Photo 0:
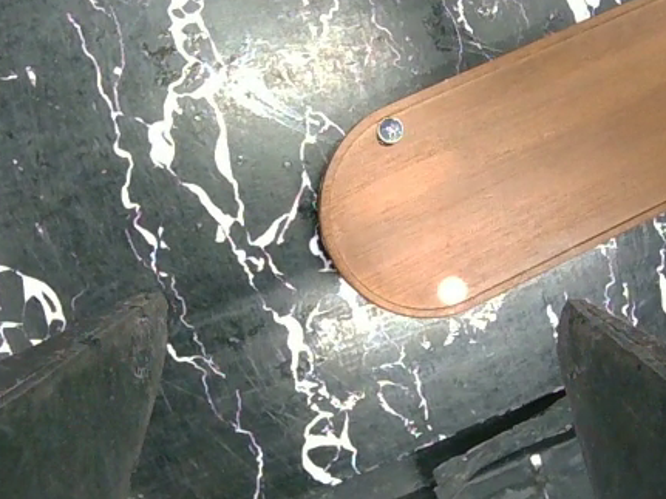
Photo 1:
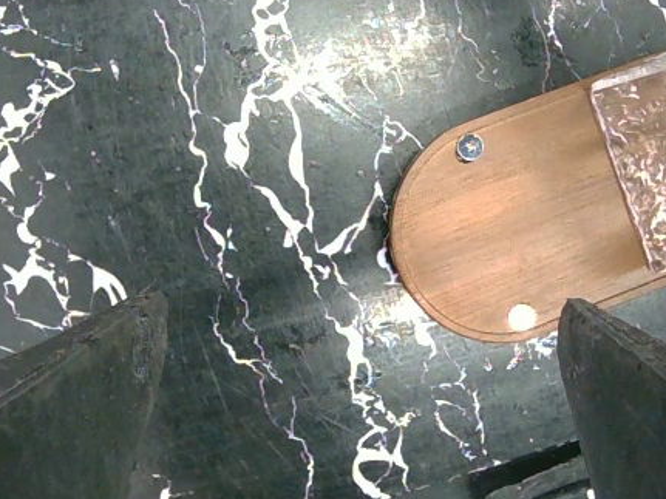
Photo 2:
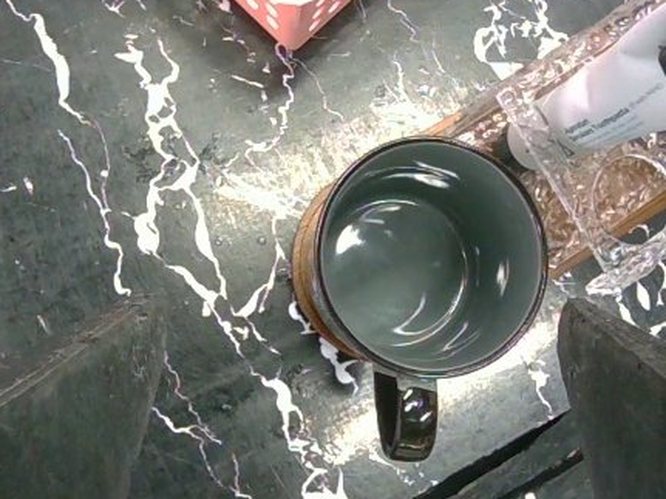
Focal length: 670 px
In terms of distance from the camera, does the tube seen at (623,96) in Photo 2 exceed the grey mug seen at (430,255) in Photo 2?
Nope.

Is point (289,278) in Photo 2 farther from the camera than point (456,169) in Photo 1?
Yep.

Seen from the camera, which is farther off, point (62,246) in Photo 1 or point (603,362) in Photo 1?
point (62,246) in Photo 1

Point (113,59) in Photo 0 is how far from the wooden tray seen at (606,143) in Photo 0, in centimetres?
23

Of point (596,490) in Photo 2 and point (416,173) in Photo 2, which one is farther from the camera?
point (416,173) in Photo 2

